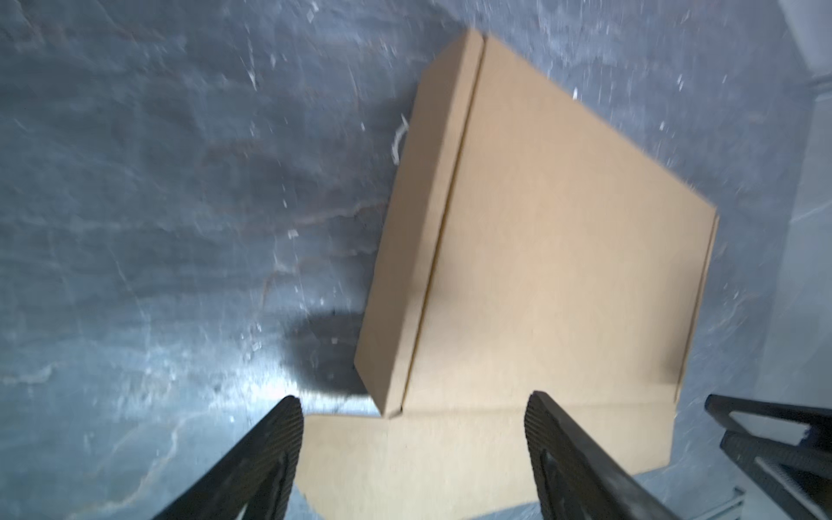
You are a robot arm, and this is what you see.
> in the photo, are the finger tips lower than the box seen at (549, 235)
yes
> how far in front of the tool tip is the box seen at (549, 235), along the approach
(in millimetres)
about 84 mm
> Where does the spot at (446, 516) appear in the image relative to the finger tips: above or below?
below
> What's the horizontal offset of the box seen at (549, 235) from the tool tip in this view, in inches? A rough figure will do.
right: 3 in
